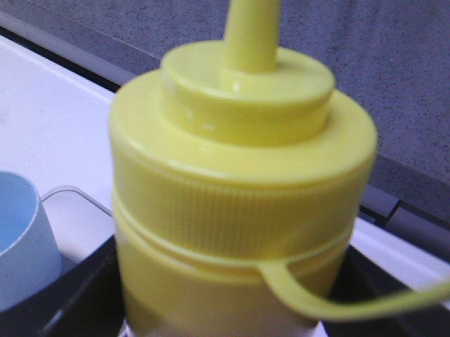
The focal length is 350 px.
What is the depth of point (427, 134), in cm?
32.2
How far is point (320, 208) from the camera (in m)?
0.065
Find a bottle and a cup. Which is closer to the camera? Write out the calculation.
Bottle: at (244, 157), depth ≈ 6.4 cm
Cup: at (30, 256), depth ≈ 22.3 cm
Compare the depths: 6.4 < 22.3
Closer: bottle
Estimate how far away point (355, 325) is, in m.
0.067
